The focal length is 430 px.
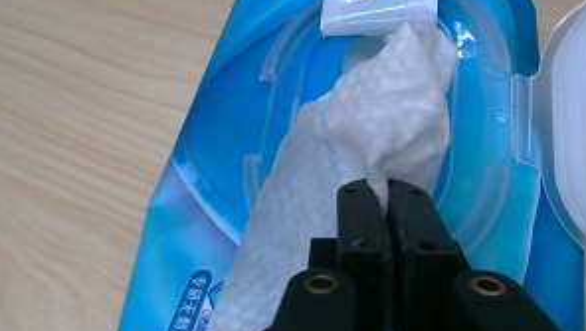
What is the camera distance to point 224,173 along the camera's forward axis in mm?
132

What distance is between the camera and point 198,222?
12.8 centimetres

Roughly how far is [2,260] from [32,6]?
17.0 centimetres

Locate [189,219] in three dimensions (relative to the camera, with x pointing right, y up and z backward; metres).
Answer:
(-0.030, -0.016, -0.129)

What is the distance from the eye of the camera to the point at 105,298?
0.588 ft

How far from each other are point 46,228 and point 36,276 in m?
0.022

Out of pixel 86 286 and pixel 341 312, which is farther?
pixel 86 286

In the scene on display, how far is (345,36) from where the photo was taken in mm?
141

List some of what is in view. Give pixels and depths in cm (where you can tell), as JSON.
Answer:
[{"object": "white wipe", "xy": [381, 113]}, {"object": "blue wet-wipe pack", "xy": [214, 153], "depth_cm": 13.5}]

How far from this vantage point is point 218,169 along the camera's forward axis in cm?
13.3

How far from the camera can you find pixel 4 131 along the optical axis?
0.235m

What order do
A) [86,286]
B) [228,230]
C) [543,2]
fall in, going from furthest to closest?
[543,2] → [86,286] → [228,230]

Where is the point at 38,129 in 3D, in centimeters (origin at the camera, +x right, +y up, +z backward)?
(-12.8, 1.8, -23.2)

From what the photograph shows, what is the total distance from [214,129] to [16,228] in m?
0.124

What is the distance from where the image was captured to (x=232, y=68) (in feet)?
0.482

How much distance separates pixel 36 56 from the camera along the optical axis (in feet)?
0.858

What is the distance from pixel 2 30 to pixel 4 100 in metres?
0.059

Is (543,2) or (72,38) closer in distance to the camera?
(543,2)
